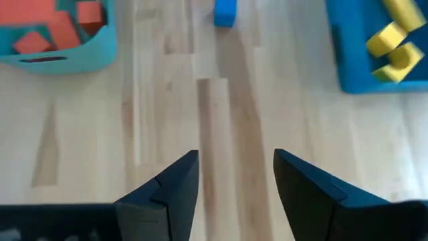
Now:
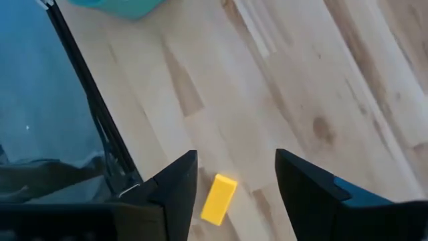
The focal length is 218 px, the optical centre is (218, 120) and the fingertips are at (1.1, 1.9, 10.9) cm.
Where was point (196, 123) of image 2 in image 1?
[41, 195]
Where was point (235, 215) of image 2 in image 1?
out of view
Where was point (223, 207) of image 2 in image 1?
out of view
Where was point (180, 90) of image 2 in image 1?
[43, 158]
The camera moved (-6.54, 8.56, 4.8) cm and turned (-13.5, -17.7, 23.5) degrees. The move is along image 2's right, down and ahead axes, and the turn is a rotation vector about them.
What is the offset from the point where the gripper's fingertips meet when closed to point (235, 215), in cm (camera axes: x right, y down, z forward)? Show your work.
In image 1: out of view, so can't triangulate
Depth ≈ 29.2 cm
Right of the camera = (x - centre x) · depth / focal length = (235 - 218) · 29.2 / 218 = 2.3 cm
Down from the camera = (y - centre y) · depth / focal length = (215 - 120) · 29.2 / 218 = 12.7 cm
Offset = (right, down, depth) - fingertips = (2.3, 12.7, 29.2) - (1.1, 1.9, 10.9) = (1.2, 10.8, 18.3) cm
Is that point where the fingertips would close? no
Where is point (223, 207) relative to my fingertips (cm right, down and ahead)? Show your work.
In image 1: out of view, so can't triangulate
Depth ≈ 27.9 cm
Right of the camera = (x - centre x) · depth / focal length = (223 - 218) · 27.9 / 218 = 0.6 cm
Down from the camera = (y - centre y) · depth / focal length = (207 - 120) · 27.9 / 218 = 11.1 cm
Offset = (right, down, depth) - fingertips = (0.6, 11.1, 27.9) - (1.1, 1.9, 10.9) = (-0.5, 9.2, 17.0) cm
Is that point where the fingertips would close? no
